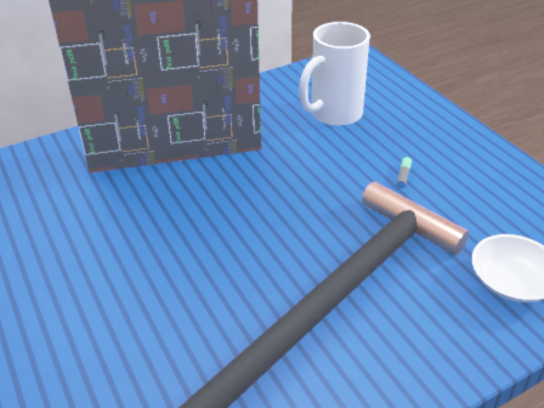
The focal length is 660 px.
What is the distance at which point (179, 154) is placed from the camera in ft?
2.47

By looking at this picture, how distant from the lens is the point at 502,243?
63.4cm

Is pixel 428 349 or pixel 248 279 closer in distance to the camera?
pixel 428 349

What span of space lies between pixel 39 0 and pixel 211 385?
67.1 centimetres

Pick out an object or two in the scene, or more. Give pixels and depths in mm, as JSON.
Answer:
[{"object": "bowl", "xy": [517, 267], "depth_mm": 624}, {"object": "mug", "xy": [336, 73], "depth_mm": 762}, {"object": "box", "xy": [158, 35], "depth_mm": 652}, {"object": "hammer", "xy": [315, 307], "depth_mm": 566}]

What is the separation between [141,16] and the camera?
635mm

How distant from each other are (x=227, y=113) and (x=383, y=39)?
2178 millimetres

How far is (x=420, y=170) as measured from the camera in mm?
742

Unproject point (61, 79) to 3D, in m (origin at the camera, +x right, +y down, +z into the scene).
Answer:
(-0.330, -0.195, 1.024)

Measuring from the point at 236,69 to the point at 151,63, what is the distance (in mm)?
90

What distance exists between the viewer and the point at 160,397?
531 millimetres

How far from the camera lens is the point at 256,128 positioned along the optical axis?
0.75m

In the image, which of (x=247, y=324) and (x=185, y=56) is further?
(x=185, y=56)

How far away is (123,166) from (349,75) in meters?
0.28

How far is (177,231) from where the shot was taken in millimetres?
672

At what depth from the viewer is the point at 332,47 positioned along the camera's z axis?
742 mm

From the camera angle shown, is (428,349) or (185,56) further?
(185,56)

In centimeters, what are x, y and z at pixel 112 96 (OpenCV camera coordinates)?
(-16.8, -11.3, 68.6)
